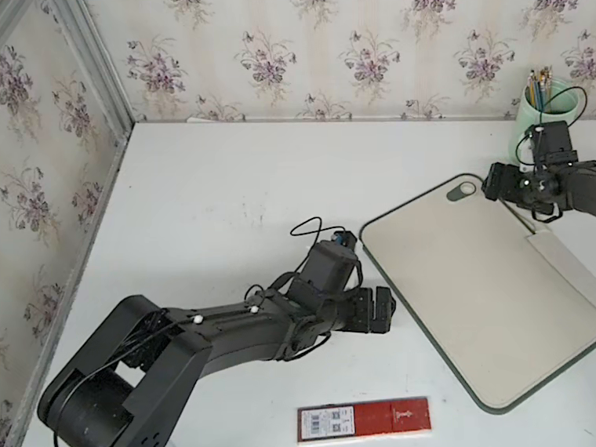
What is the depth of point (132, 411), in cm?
45.2
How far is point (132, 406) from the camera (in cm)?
45.4
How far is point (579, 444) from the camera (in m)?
0.833
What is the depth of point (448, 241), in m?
1.028
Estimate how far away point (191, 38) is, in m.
1.120
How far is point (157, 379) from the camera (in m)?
0.464
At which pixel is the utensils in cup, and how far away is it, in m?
(539, 83), 1.049 m
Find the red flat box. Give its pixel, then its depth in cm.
(349, 419), 82.4 cm
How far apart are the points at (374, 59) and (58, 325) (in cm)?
75.4
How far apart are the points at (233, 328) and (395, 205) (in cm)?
55.5
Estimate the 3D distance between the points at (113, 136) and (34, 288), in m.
0.389
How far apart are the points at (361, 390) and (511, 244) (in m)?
0.365
